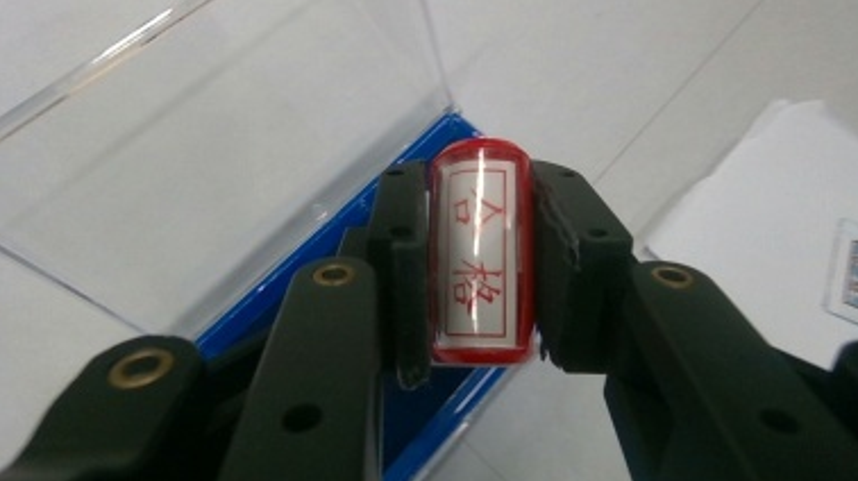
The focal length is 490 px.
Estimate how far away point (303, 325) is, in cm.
6.8
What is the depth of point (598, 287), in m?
0.084
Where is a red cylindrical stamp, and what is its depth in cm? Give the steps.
Position in the image: (480, 221)
Endpoints: (481, 139), (481, 364)
Size in the image = 364 - 139 = 225 px
Physical size ≈ 4.8 cm
Distance = focal length × physical size / size in the image = 490 × 4.8 / 225 = 10.5 cm
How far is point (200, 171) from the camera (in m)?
0.200
